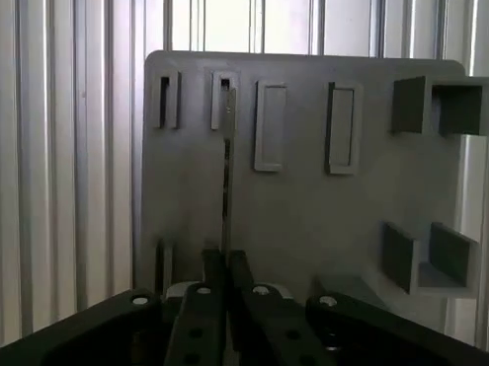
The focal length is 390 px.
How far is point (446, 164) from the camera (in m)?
0.251
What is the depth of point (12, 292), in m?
0.272
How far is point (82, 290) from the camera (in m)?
0.271
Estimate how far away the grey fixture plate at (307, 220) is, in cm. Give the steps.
Real span ≈ 20.5 cm
Edge pixels: (143, 173), (455, 195)
Span in pixels = √((455 − 143)² + (195 − 173)²) = 313 px
Distance = focal length × real span / span in pixels = 390 × 20.5 / 313 = 25.5 cm
